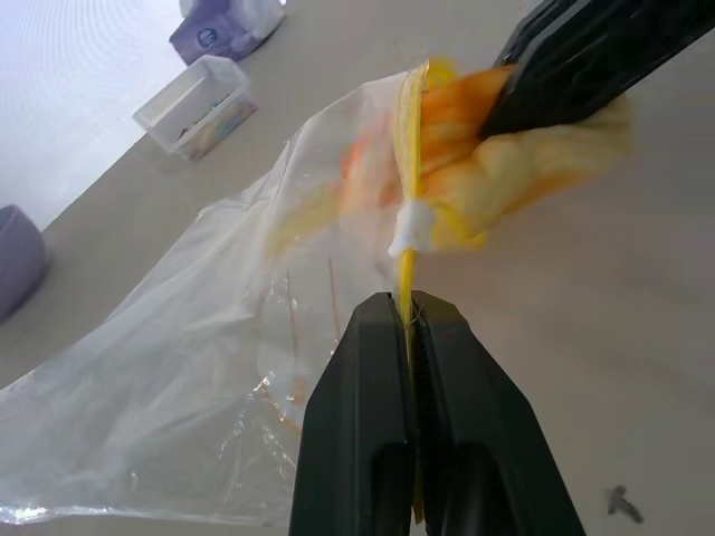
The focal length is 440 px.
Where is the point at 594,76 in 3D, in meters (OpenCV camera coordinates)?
(0.069, -0.057, 0.128)

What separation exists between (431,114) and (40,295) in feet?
1.471

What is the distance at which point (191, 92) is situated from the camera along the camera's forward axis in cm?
50.6

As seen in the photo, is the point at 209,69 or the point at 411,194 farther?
the point at 209,69

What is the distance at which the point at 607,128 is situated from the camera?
14.5 centimetres

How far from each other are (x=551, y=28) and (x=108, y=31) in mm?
854

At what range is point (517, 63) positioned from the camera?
13.4 cm

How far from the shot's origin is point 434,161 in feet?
0.442

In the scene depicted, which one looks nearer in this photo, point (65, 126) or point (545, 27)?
point (545, 27)

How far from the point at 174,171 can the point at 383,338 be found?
0.446 metres

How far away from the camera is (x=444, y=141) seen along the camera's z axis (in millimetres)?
134

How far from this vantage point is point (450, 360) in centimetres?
7.0

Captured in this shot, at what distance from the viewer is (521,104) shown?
0.133 meters

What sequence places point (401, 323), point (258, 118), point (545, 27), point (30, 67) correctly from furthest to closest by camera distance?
point (30, 67), point (258, 118), point (545, 27), point (401, 323)

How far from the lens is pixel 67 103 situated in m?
0.743

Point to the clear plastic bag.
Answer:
(191, 370)

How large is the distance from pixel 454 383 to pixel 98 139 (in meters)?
0.893

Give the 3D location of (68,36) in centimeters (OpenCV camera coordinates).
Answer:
(-47.2, -38.6, 71.9)
